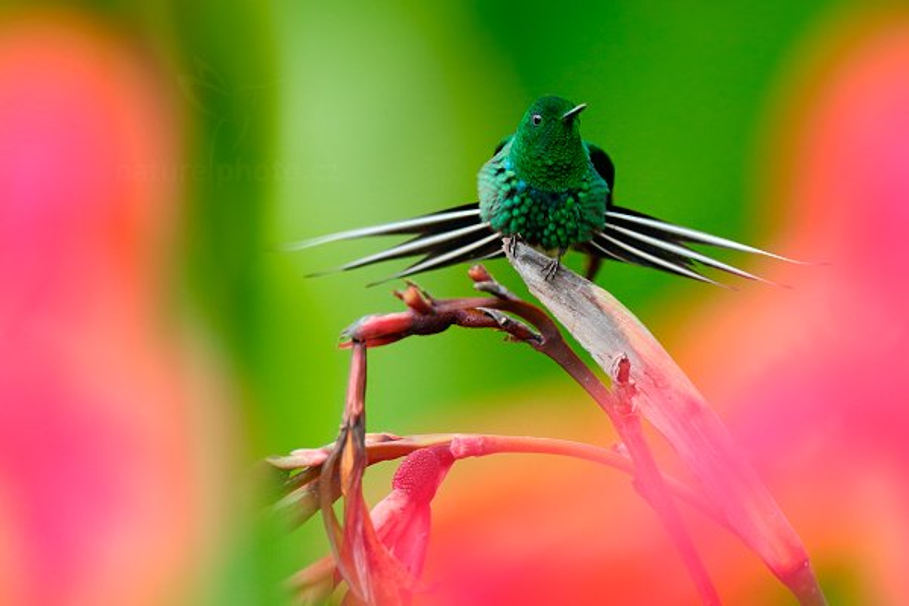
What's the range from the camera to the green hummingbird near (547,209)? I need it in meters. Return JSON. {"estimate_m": 0.360}
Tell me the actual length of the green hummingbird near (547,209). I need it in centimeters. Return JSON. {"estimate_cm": 11.0}
